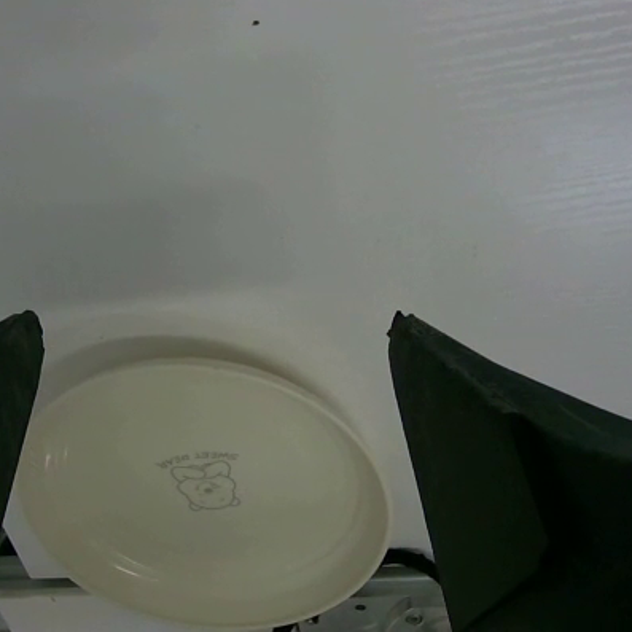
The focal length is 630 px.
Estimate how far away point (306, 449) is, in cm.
32.7
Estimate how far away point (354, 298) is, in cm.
28.4
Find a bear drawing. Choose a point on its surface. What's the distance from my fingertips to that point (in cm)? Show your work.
Where the fingertips would meet: pixel (213, 328), depth ~ 14.9 cm
Bear drawing: pixel (206, 484), depth ~ 34.5 cm
Ahead = object depth - fingertip depth = 34.5 - 14.9 = 19.6 cm
Right of the fingertips ~ -1.3 cm
Down from the fingertips ~ 11.1 cm
Straight-line distance = sqrt(ahead**2 + right**2 + down**2) = sqrt(19.6**2 + (-1.3)**2 + 11.1**2) = 22.6 cm
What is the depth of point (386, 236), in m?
0.268
